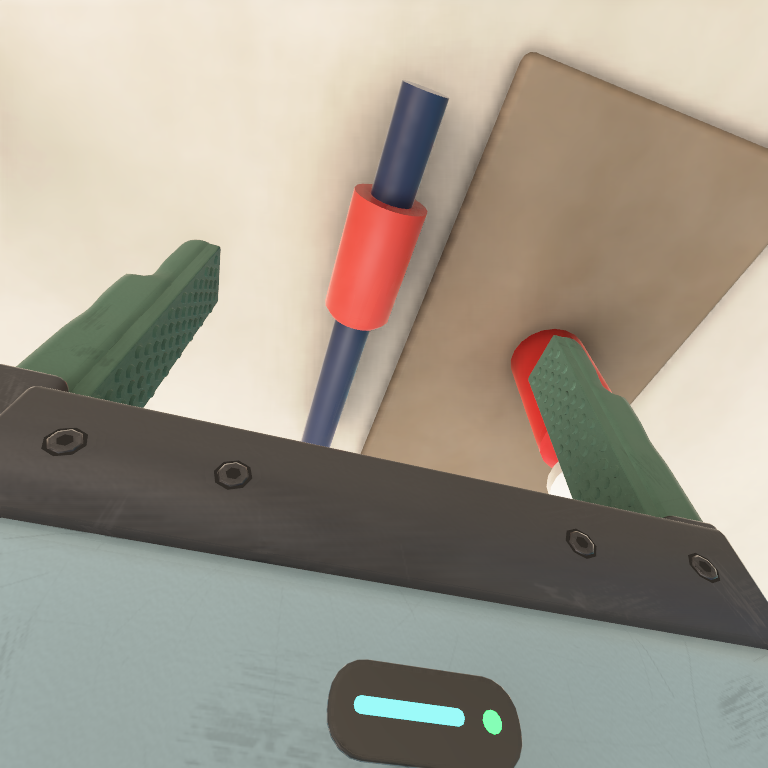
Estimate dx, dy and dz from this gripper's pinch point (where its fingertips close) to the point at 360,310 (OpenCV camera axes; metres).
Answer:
(-0.011, -0.007, 0.025)

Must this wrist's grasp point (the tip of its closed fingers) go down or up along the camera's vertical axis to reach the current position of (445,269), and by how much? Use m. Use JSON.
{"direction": "up", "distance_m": 0.028}

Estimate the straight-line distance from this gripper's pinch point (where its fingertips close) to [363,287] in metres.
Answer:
0.026

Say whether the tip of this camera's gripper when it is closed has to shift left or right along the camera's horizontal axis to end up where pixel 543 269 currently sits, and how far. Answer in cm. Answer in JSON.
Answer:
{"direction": "right", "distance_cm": 6.9}

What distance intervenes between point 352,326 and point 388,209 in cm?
4.8

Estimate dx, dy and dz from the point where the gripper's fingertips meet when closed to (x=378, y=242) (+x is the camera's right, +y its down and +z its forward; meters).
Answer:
(-0.003, -0.028, 0.008)

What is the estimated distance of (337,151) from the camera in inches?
7.01

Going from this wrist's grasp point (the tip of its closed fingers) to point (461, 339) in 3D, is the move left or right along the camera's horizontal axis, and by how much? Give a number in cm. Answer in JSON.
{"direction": "right", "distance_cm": 3.7}

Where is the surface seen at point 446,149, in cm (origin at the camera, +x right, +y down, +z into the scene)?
(2.5, -9.2, 17.7)

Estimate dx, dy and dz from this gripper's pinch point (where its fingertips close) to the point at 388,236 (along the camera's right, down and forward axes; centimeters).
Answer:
(0.0, -3.0, 0.7)

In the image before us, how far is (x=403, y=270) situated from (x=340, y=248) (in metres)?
0.025

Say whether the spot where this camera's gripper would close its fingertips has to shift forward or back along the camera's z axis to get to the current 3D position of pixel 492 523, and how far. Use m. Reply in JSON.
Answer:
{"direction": "back", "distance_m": 0.087}

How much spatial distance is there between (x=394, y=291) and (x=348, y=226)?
3.0 cm

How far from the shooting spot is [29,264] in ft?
0.688

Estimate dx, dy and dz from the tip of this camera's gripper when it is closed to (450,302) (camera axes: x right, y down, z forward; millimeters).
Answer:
(30, -16, 57)

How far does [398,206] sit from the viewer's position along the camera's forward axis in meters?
0.158

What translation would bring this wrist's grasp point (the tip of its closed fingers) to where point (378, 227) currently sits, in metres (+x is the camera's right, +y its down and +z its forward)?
(-0.003, -0.032, 0.005)

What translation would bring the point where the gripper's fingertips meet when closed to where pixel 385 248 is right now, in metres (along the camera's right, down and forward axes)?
(-0.001, -0.026, 0.010)

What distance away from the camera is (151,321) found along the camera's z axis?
0.100 metres

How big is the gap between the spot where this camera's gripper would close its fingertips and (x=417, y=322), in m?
0.068
